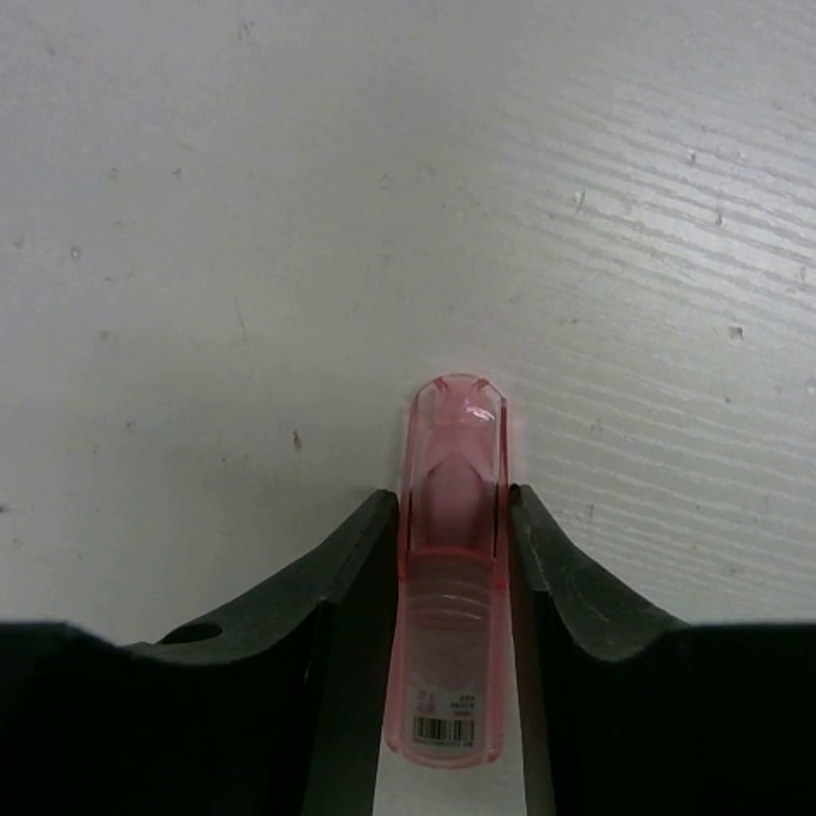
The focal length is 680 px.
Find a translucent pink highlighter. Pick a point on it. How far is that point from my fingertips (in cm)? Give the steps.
Where the fingertips would meet: pixel (455, 503), depth ≈ 14.9 cm
Translucent pink highlighter: pixel (447, 676), depth ≈ 13.5 cm
Forward = object depth − fingertip depth = 13.5 − 14.9 = -1.4 cm
Right of the fingertips ≈ -0.1 cm
Down from the fingertips ≈ 3.3 cm
Straight-line distance = √(forward² + right² + down²) = √((-1.4)² + (-0.1)² + 3.3²) = 3.6 cm
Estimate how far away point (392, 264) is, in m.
0.147
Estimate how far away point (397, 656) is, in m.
0.139
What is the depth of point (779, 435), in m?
0.147
